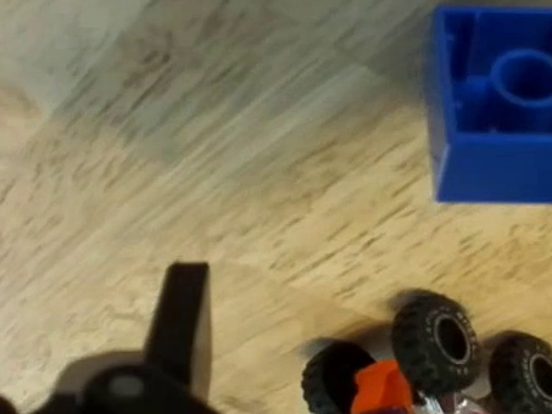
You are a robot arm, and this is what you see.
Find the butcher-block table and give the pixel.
[50, 143]
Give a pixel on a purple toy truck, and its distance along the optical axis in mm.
I can't find the purple toy truck in this picture.
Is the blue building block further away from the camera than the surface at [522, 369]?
No.
